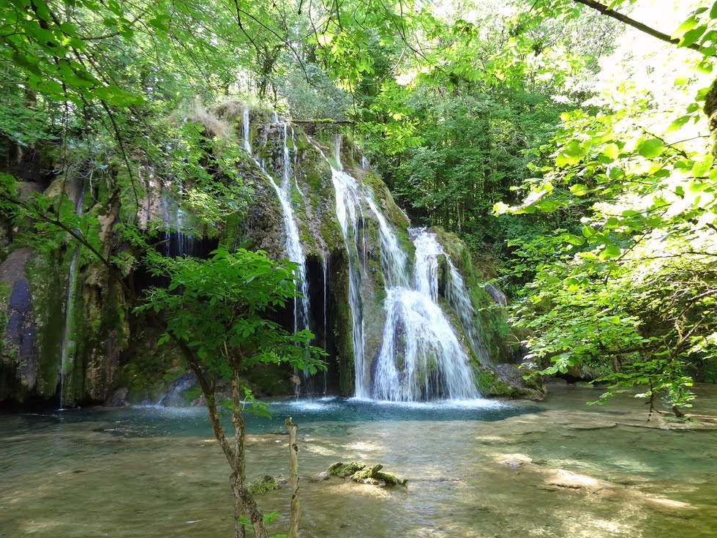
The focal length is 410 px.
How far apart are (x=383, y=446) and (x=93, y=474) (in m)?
3.54

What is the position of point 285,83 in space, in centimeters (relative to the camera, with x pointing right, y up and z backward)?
(-295, 750, -1653)

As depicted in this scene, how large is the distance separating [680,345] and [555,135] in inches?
70.8

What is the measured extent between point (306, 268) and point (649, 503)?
892 cm

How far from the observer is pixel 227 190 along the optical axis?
6.36 meters

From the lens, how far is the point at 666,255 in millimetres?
2923

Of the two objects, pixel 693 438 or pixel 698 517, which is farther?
pixel 693 438

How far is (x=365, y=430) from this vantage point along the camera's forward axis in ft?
22.4

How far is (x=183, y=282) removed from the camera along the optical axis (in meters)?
2.38

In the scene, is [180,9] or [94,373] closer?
[180,9]

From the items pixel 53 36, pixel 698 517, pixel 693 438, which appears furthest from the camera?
pixel 693 438

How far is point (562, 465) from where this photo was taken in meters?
4.94

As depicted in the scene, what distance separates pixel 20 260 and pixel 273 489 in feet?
29.3

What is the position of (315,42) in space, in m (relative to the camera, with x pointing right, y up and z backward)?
(-0.35, 1.85, -3.34)

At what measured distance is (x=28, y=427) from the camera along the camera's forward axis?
723 centimetres

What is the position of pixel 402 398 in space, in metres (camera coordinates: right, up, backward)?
(1.07, -3.18, -10.11)

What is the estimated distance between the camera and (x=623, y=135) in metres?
2.05

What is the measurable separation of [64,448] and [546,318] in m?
6.46

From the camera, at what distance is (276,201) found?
11.6 metres

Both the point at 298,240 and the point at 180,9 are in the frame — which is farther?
the point at 298,240

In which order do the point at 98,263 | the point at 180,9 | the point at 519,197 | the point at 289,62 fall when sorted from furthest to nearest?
the point at 519,197, the point at 289,62, the point at 98,263, the point at 180,9

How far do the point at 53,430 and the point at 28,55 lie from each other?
7422mm

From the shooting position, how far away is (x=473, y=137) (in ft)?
60.5
